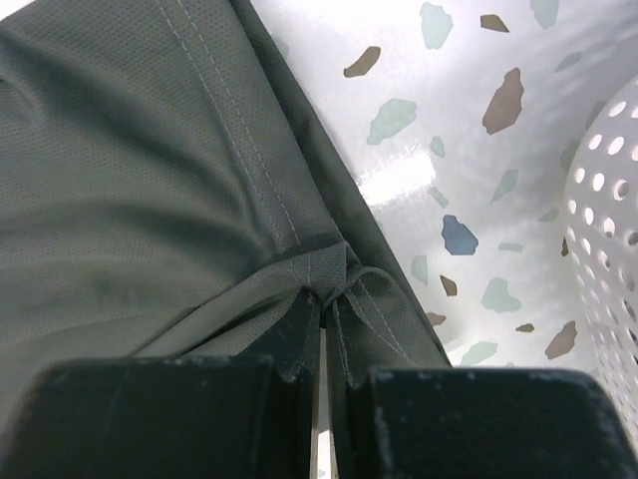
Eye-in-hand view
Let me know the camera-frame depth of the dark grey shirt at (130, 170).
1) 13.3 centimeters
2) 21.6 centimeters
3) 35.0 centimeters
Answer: 1) 13.3 centimeters
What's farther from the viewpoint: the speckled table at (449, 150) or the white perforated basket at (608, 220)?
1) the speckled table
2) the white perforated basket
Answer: 1) the speckled table
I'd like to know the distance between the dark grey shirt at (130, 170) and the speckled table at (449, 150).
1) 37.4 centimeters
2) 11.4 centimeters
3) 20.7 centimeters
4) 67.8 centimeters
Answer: 2) 11.4 centimeters
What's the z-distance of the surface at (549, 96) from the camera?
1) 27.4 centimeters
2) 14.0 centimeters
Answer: 2) 14.0 centimeters
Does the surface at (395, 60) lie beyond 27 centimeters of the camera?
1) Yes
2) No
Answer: 2) No
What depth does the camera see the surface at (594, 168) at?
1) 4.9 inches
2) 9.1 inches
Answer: 1) 4.9 inches
